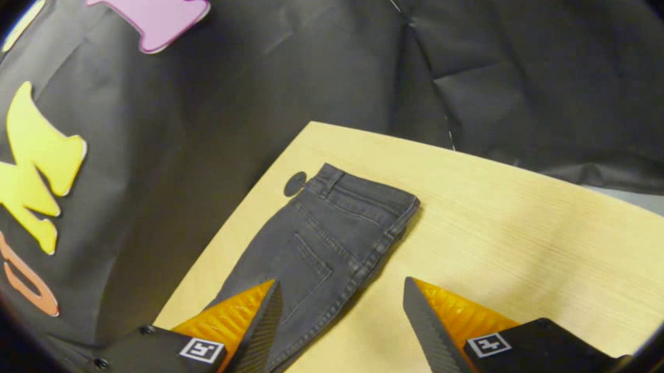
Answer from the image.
Prompt: How far does the spot at column 351, row 103 sit from the jeans near column 313, row 261 in cm? Roughly is fine. Write numbers in words.
Response: Forty-four centimetres.

Prompt: does the jeans near column 313, row 261 sit closer to the lens than the spot at column 258, row 105 does
True or false?
Response: True.

Prompt: How far back from the lens is the spot at column 203, row 76 in cm? Roughly is fine. Write numbers in words.
Response: Thirty-nine centimetres.

Prompt: Quick check: how far is the spot at column 203, row 76 from the spot at column 258, row 105 in cm? Roughly is fine. Write numbers in words.
Response: Fourteen centimetres.

Prompt: In this picture, how far from the camera is the spot at column 456, row 173 in cm? Roughly is fine. Write numbers in words.
Response: Twenty-four centimetres.

